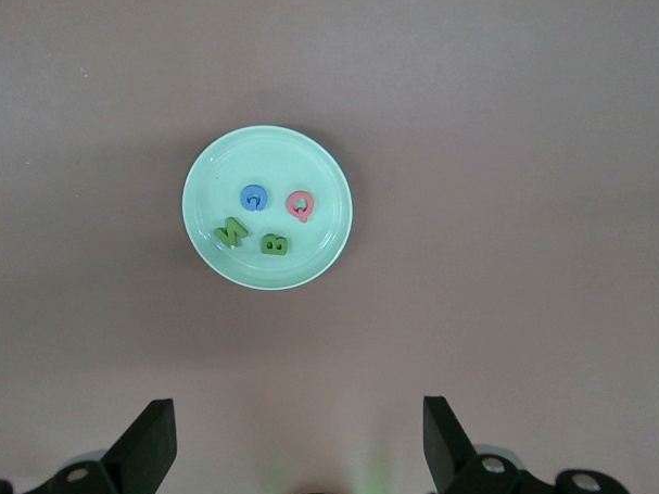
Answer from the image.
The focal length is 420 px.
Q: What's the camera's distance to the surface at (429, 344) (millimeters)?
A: Looks like 582 millimeters.
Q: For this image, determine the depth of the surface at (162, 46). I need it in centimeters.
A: It's about 45.5 centimeters away.
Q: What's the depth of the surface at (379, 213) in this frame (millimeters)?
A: The camera is 520 millimeters from the surface at (379, 213).
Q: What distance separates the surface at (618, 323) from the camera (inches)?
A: Approximately 22.6 inches.
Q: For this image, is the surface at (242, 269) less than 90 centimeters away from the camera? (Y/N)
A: Y
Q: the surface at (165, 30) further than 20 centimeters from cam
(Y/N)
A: Y
